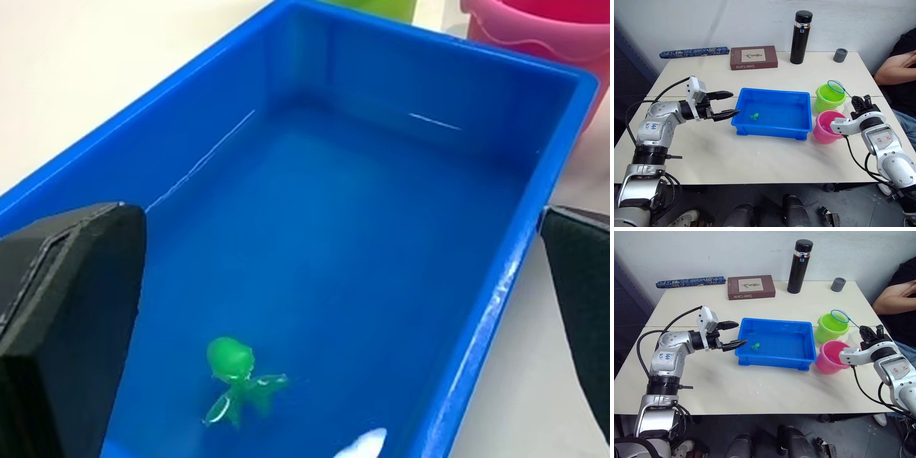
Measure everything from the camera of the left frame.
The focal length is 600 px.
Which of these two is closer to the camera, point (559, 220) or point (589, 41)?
point (559, 220)

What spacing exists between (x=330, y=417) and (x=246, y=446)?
0.106 feet

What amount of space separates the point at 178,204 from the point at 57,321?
0.25 metres

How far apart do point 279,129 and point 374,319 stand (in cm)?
15.9

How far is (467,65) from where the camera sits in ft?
1.07

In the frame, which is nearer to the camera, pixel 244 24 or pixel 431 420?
pixel 431 420

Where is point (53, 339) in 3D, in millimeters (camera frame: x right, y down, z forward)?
(-26, 11, 60)

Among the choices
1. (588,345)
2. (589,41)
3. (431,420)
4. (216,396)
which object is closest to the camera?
(588,345)

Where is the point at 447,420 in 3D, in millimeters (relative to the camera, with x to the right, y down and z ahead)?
(40, 54, 159)

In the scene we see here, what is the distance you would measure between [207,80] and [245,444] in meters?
0.19

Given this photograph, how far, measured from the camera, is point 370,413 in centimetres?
21.6

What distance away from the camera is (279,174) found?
0.33m

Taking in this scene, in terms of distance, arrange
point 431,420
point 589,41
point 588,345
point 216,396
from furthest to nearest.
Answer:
point 589,41 → point 216,396 → point 431,420 → point 588,345

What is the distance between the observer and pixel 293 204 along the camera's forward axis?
308mm

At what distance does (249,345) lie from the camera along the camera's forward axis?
0.24 m

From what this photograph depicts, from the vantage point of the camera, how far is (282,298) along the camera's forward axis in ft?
0.84

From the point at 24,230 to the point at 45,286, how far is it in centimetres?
1.7

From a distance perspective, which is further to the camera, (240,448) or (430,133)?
(430,133)

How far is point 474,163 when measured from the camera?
338 mm

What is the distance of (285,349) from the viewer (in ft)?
0.77

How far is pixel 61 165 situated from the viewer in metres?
0.24

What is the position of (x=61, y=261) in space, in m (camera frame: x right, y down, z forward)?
(-0.028, 0.004, 0.066)

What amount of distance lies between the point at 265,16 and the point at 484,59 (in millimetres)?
127
